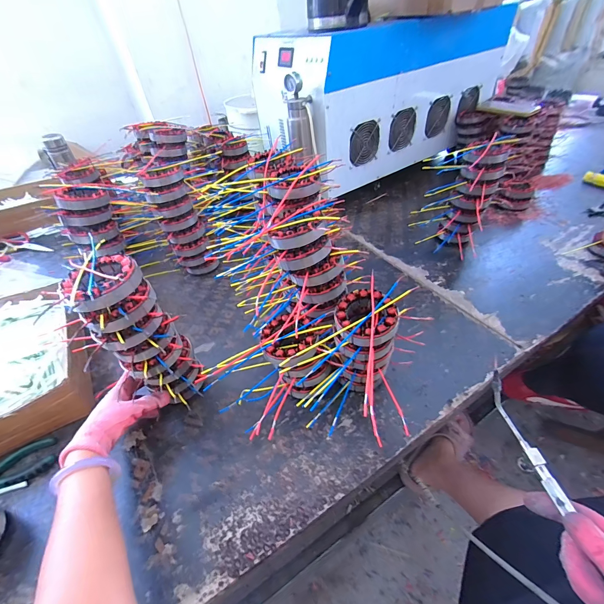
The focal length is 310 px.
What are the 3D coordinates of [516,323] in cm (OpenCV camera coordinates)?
(40.2, 4.0, 58.0)

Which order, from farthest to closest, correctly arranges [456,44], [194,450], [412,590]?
[456,44] → [412,590] → [194,450]

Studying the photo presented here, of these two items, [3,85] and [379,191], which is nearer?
[379,191]

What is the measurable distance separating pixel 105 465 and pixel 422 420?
432 mm

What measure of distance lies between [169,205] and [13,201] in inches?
30.97

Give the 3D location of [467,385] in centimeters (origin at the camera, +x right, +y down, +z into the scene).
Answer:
(27.2, 13.7, 50.6)

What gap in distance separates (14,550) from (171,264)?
0.589 metres

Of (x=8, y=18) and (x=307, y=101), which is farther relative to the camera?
(x=8, y=18)

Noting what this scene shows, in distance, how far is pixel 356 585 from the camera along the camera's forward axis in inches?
29.59

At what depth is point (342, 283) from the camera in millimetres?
489

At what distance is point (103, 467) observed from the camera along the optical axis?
36.4 cm

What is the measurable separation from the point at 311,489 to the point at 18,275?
2.397 feet

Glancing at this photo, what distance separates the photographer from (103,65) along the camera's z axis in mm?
1484

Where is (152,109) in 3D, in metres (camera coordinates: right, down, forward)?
(-0.622, -0.801, 1.289)

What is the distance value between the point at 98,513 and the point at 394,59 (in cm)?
109.8

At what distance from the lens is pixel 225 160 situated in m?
0.830

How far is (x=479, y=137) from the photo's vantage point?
3.268 feet

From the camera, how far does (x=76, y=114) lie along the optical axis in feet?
5.038

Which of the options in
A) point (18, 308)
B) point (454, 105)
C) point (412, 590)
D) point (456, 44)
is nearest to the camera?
point (18, 308)

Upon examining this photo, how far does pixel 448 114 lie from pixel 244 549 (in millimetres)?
1240

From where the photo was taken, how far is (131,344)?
0.410m

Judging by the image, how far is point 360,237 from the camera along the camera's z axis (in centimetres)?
84.0

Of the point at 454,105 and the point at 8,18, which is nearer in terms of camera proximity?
the point at 454,105
